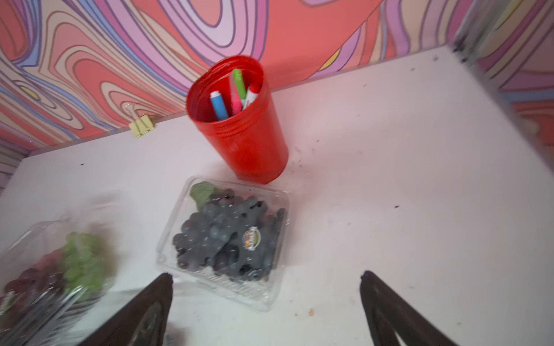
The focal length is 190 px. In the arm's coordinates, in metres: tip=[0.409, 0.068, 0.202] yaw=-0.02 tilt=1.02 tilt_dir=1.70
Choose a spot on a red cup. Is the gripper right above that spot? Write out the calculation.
Red cup: pixel (245, 137)
Where the gripper would land: (302, 291)
Offset right in the image ≈ -0.048 m
Offset up in the image ≈ 0.155 m
Image right, in the arm's axes = (cos(yaw), sin(yaw)) = (cos(-0.02), sin(-0.02)) = (1.000, -0.020)
Image up, in the arm's axes = (-sin(yaw), cos(yaw)) = (0.020, 1.000)
Move = offset right * image right + offset up * image up = -0.048 * (1.000, -0.020) + 0.155 * (0.020, 1.000) = (-0.045, 0.156) m
New position = tip + move = (0.409, 0.068) + (-0.045, 0.156) = (0.364, 0.224) m
Length of the move = sqrt((-0.045)^2 + 0.156^2) = 0.162 m
Lined up (within 0.02 m)? 0.162 >= 0.02, so no
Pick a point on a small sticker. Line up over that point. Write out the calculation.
Small sticker: pixel (252, 237)
Where the gripper would land: (302, 291)
Offset right in the image ≈ -0.050 m
Offset up in the image ≈ 0.052 m
Image right, in the arm's axes = (cos(yaw), sin(yaw)) = (cos(-0.02), sin(-0.02)) = (1.000, -0.020)
Image up, in the arm's axes = (-sin(yaw), cos(yaw)) = (0.020, 1.000)
Move = offset right * image right + offset up * image up = -0.050 * (1.000, -0.020) + 0.052 * (0.020, 1.000) = (-0.049, 0.053) m
New position = tip + move = (0.409, 0.068) + (-0.049, 0.053) = (0.360, 0.121) m
Length of the move = sqrt((-0.049)^2 + 0.053^2) = 0.072 m
Lined up already (within 0.02 m)? 0.072 >= 0.02, so no
